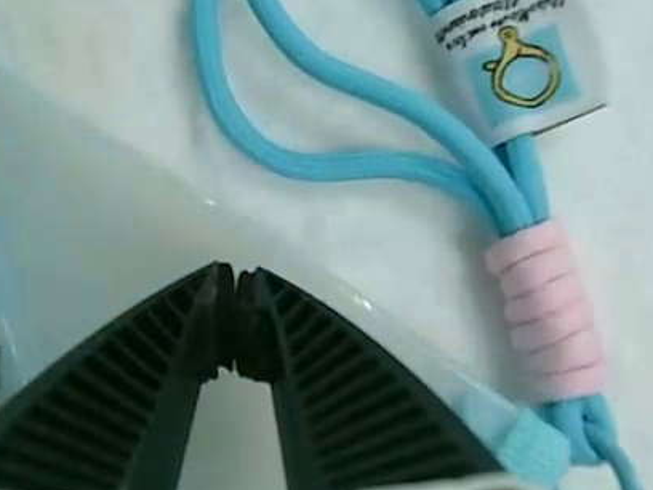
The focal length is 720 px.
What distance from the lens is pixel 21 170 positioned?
0.640ft

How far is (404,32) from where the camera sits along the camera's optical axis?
0.653 ft

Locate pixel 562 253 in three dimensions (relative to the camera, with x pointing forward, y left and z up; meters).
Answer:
(0.185, -0.058, -0.002)

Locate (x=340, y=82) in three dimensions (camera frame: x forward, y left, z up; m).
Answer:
(0.189, -0.004, 0.043)

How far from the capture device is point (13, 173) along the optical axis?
0.640ft

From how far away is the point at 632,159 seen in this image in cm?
19.7

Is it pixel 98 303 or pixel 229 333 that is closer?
pixel 229 333

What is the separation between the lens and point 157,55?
0.648ft

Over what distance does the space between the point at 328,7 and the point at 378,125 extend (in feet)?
0.120

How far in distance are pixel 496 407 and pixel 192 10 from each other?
0.132 metres

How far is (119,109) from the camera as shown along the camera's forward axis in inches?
7.75

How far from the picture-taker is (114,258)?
192mm

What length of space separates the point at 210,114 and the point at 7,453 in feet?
0.404

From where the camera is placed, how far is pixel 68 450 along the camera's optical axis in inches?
3.56

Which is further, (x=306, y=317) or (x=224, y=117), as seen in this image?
(x=224, y=117)

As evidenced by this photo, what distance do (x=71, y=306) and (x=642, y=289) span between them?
149 millimetres

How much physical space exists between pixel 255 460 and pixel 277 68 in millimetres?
106

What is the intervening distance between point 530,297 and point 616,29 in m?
0.078

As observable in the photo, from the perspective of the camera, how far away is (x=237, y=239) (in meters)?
0.193

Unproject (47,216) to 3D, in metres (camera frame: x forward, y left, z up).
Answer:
(0.194, 0.077, 0.008)
